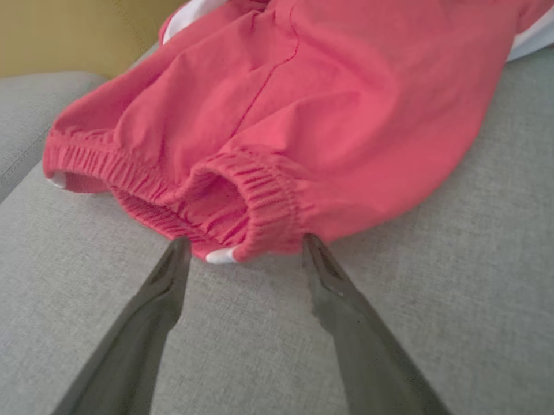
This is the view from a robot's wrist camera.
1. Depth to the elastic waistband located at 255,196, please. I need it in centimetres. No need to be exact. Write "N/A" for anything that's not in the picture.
10 cm.
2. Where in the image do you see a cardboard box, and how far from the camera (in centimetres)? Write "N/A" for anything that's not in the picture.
N/A
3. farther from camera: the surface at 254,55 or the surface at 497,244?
The surface at 254,55.
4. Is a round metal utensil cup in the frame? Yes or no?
No.
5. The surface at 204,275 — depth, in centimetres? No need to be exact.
13 cm.
